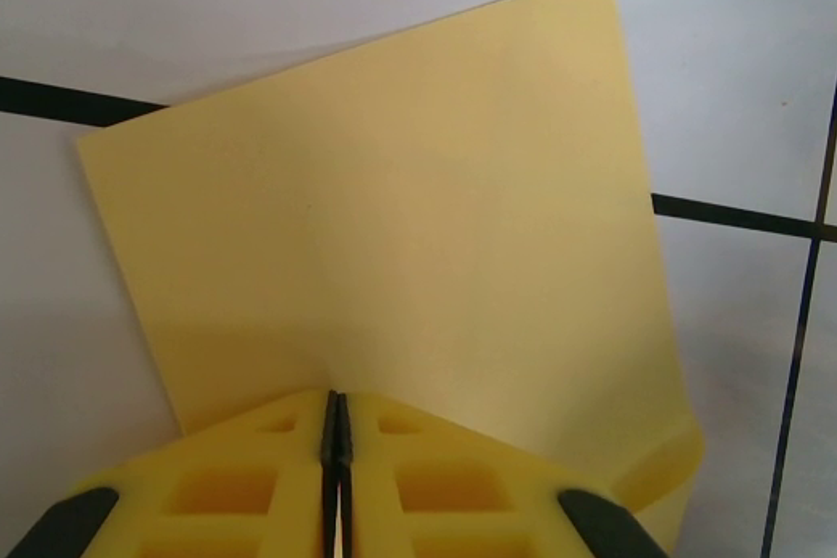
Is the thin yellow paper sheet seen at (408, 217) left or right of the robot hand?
Right.

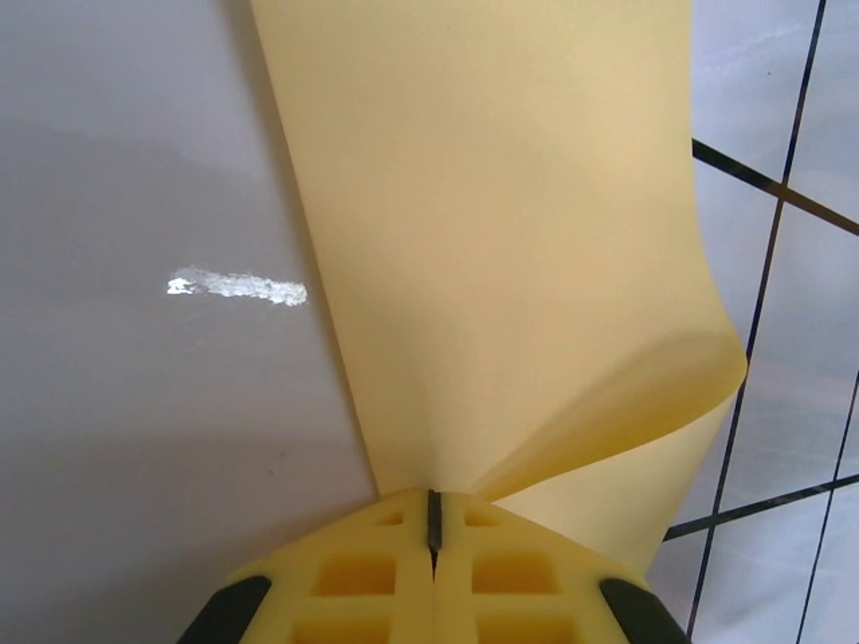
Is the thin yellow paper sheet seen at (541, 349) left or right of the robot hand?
Right.

